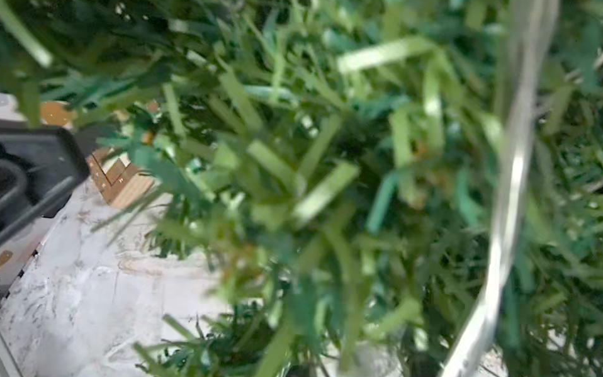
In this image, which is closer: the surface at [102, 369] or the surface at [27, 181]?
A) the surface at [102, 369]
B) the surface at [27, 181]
B) the surface at [27, 181]
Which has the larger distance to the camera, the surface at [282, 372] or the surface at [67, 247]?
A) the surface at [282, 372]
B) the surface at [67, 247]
B) the surface at [67, 247]
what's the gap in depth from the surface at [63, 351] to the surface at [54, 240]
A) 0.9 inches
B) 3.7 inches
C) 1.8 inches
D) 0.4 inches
B) 3.7 inches
